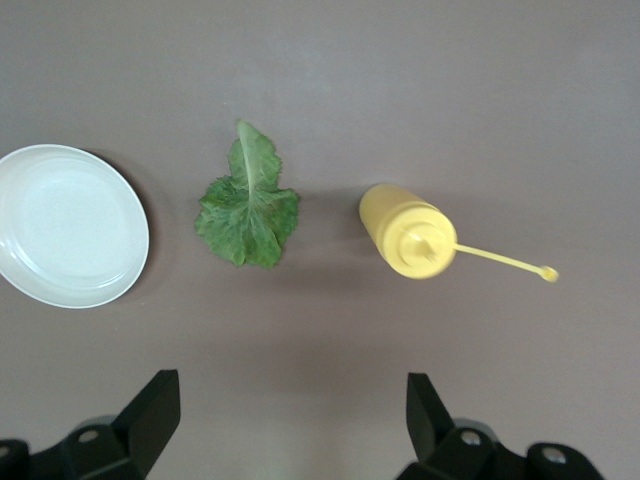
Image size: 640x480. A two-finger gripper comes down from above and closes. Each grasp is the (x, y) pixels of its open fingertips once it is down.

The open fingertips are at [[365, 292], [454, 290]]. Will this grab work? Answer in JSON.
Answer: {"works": false, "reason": "misses"}

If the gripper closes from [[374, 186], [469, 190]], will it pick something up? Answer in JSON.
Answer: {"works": false, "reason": "slips"}

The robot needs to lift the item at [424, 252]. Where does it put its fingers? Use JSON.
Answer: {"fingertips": [[377, 267], [447, 203]]}

